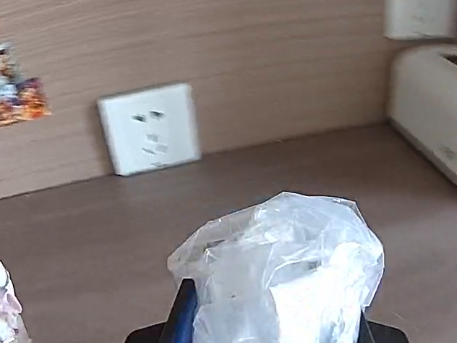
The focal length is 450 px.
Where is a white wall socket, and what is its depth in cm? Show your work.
Pixel: (149, 126)
Opposite edges: (106, 138), (194, 120)
Size in pixels = √((194 − 106)² + (138 − 120)²) = 90 px
True size ≈ 8.8 cm
Depth = focal length × true size / size in pixels = 450 × 8.8 / 90 = 44.0 cm
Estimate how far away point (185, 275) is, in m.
0.122
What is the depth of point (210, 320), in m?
0.102
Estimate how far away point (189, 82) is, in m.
0.415
